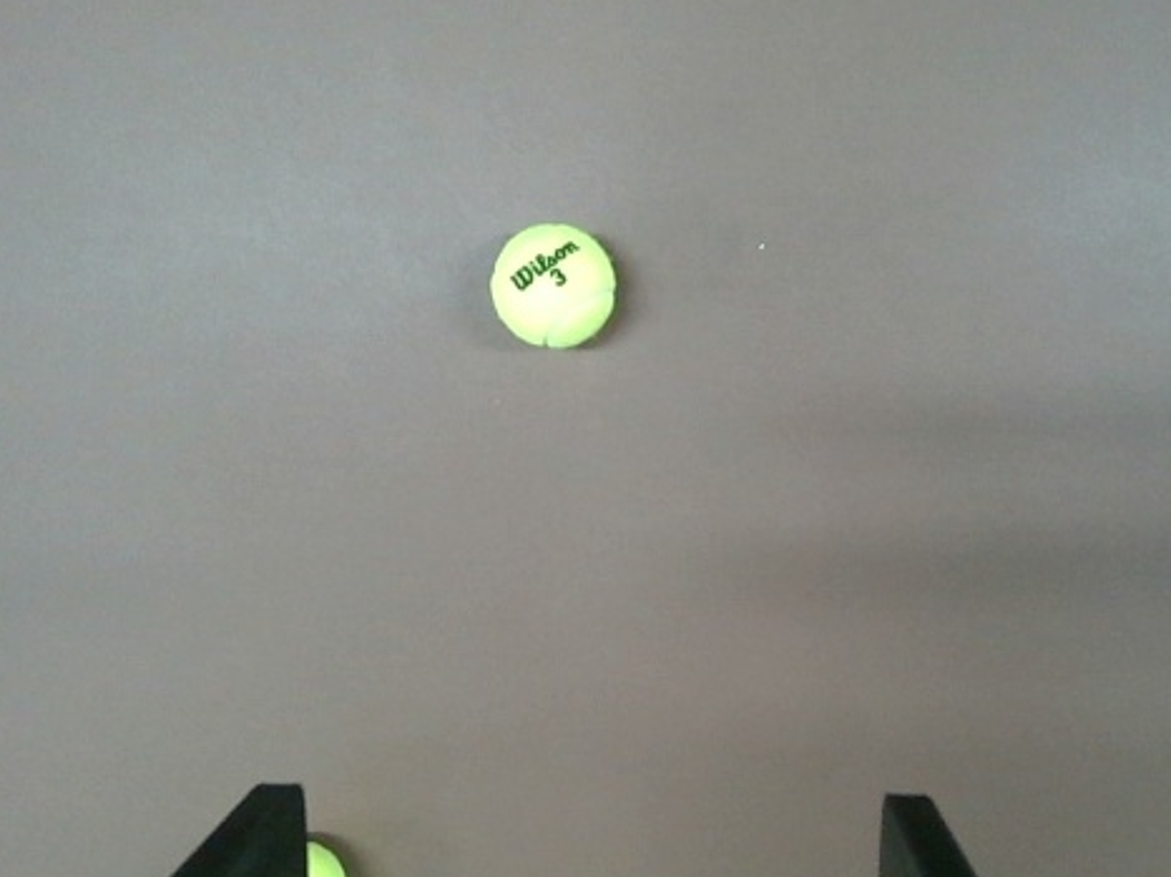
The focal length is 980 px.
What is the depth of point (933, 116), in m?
0.560
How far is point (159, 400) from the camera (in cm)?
59.2
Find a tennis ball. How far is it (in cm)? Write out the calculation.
Location: (551, 275)
Opposite edges: (552, 224), (552, 348)
Size in pixels = 348 - 224 = 124 px
Real size ~ 6.6 cm
Distance from the camera = focal length * real size / size in pixels = 980 * 6.6 / 124 = 52.2 cm
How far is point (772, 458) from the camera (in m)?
0.595
